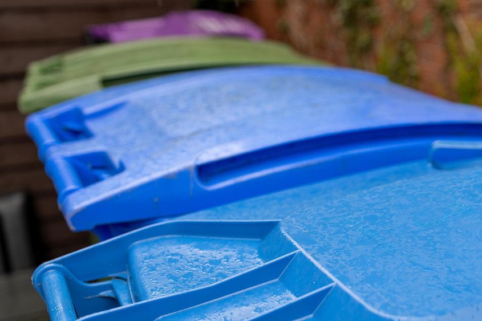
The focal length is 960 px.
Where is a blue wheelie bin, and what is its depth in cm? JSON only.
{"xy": [232, 138], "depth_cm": 141.0}
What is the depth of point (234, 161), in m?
1.395
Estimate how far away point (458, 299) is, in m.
1.079
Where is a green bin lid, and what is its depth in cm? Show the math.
Location: (141, 65)
Edge pixels: (24, 82), (320, 61)
Size in pixels = sqrt((320 - 24)**2 + (82 - 61)**2) = 297 px
Real size ~ 63.7 cm
Depth = focal length * real size / size in pixels = 960 * 63.7 / 297 = 205.9 cm
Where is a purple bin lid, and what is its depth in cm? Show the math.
Location: (178, 27)
Edge pixels: (87, 30), (256, 24)
Size in pixels = sqrt((256 - 87)**2 + (30 - 24)**2) = 169 px
Real size ~ 45.4 cm
Depth = focal length * real size / size in pixels = 960 * 45.4 / 169 = 257.9 cm
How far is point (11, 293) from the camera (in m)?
2.676
